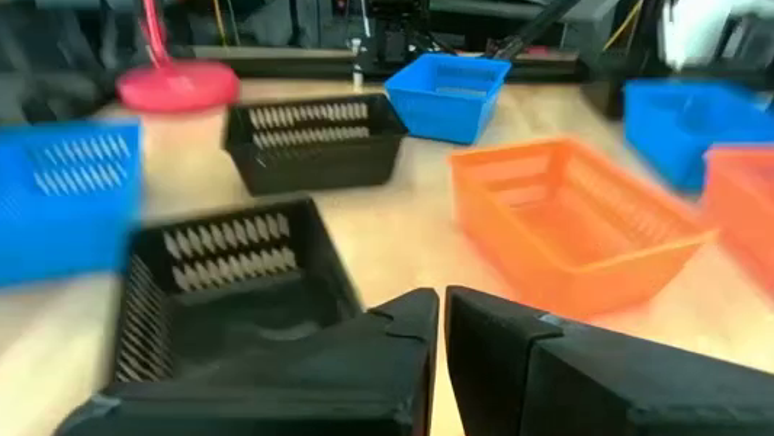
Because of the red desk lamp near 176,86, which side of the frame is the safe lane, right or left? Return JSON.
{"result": "right"}
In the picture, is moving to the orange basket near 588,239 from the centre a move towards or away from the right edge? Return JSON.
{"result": "towards"}
